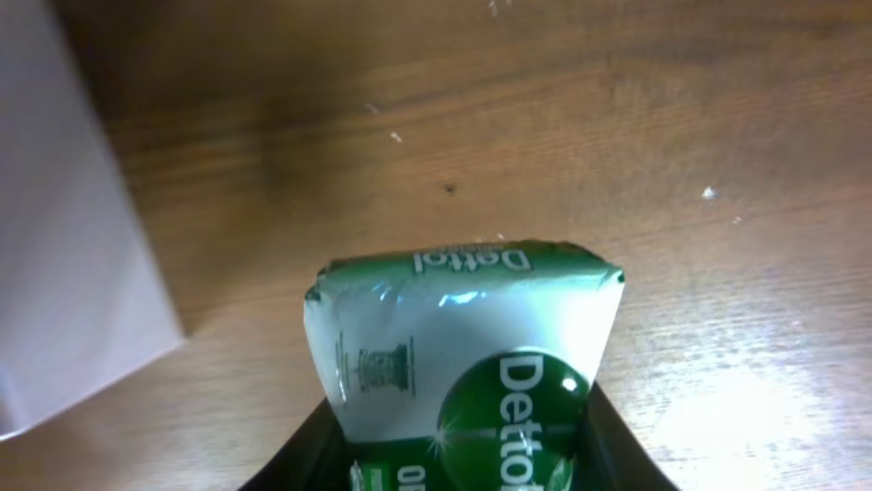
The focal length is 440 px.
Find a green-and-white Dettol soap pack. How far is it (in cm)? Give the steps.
Pixel: (458, 332)
Edges: (316, 366), (597, 366)
Size in pixels = 597 - 316 = 281 px
Real size ≈ 4.5 cm
Depth = focal length · real size / size in pixels = 440 · 4.5 / 281 = 7.0 cm
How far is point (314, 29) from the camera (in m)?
0.214
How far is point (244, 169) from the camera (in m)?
0.228
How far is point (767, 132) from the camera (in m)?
0.201
